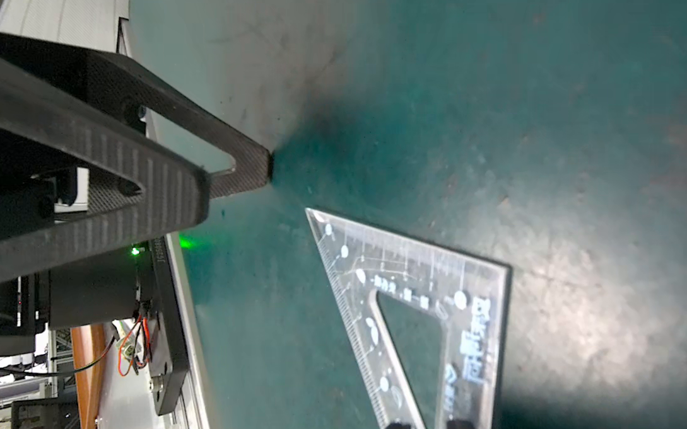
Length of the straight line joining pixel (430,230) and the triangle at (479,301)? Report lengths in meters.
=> I get 0.022 m.
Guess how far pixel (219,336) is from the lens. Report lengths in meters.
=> It's roughly 0.243 m from the lens.
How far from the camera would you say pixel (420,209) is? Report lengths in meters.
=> Looks like 0.111 m.
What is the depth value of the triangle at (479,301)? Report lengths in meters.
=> Roughly 0.094 m from the viewpoint.
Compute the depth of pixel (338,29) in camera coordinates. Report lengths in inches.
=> Depth: 5.7 in.
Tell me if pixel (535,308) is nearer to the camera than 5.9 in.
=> Yes
